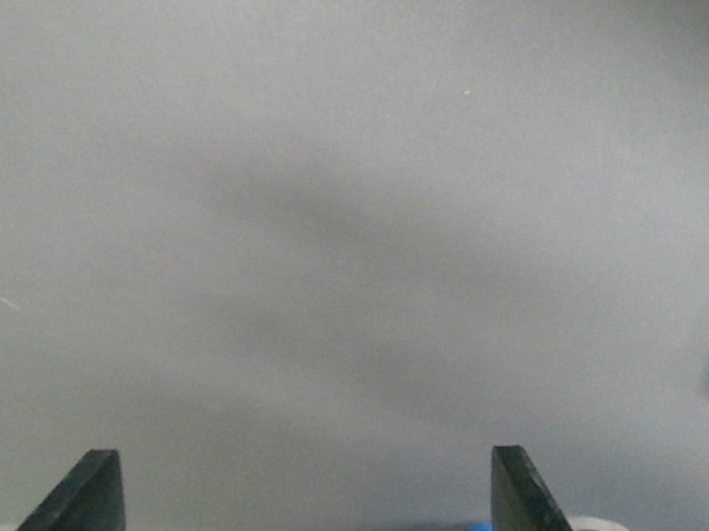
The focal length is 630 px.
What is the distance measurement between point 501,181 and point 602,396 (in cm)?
20.5

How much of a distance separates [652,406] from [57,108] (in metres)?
0.50

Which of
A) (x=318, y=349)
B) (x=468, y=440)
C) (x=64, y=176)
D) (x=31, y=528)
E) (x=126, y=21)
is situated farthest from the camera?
(x=468, y=440)

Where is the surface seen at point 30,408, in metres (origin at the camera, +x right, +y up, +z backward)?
(-0.238, -0.105, -0.462)

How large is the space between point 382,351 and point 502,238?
121 millimetres

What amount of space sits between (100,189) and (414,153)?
0.21 meters

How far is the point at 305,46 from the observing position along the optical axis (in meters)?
0.39

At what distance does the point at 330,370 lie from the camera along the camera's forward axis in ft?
1.56

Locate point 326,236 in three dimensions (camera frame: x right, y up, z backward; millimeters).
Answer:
(-19, 20, -437)

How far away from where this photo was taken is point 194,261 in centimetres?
43.4

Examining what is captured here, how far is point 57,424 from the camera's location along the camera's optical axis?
46.9 cm

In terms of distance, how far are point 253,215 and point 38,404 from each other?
0.22 metres

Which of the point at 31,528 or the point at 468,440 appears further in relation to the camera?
the point at 468,440

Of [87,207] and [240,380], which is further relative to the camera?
[240,380]

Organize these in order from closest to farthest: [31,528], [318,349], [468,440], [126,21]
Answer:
1. [31,528]
2. [126,21]
3. [318,349]
4. [468,440]

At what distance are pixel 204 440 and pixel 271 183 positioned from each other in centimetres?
21.0

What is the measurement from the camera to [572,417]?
51.5 centimetres

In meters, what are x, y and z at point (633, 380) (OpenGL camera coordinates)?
(0.223, -0.092, -0.508)

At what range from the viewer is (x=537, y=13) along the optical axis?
39.6 centimetres

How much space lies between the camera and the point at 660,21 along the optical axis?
40.6 centimetres

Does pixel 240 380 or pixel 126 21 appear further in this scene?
pixel 240 380

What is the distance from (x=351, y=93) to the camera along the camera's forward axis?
1.322ft

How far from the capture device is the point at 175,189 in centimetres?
41.4
